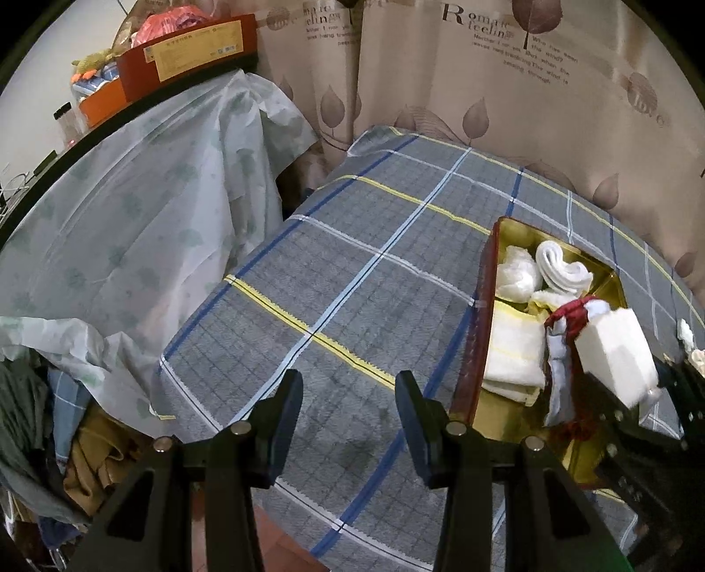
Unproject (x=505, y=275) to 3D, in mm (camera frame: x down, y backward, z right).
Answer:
(-26, -215, 143)

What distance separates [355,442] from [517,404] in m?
0.134

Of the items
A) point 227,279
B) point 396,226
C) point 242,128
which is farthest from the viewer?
point 242,128

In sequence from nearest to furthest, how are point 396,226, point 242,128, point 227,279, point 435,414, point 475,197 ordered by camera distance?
point 435,414
point 227,279
point 396,226
point 475,197
point 242,128

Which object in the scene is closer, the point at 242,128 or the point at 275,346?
the point at 275,346

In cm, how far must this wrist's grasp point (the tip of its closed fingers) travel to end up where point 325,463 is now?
8.2

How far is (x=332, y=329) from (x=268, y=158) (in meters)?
0.636

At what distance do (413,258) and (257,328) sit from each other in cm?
16.6

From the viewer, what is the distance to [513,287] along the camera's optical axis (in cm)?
21.1

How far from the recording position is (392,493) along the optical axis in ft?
0.487

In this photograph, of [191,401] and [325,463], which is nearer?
[325,463]

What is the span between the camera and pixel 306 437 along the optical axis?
173mm

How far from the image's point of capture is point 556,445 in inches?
6.02

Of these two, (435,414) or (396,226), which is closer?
(435,414)

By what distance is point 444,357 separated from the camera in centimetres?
20.8

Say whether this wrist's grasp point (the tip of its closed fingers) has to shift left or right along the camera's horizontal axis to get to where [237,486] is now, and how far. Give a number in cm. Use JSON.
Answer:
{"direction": "left", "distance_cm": 2.8}

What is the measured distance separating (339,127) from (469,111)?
0.257m

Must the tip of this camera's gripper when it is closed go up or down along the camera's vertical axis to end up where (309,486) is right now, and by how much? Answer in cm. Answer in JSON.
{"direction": "down", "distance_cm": 8.8}

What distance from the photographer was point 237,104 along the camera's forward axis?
487mm

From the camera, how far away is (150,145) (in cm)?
37.8

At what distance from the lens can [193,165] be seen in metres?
0.494

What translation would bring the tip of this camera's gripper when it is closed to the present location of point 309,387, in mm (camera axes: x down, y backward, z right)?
(29, -66, -29)

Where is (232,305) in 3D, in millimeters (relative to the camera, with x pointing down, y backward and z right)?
(2, -240, -110)

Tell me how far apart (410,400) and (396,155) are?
0.413 metres

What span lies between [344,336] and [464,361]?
100 mm

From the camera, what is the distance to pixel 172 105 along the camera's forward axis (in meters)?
0.368

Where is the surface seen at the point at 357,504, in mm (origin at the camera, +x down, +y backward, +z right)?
(133, -143, 6)
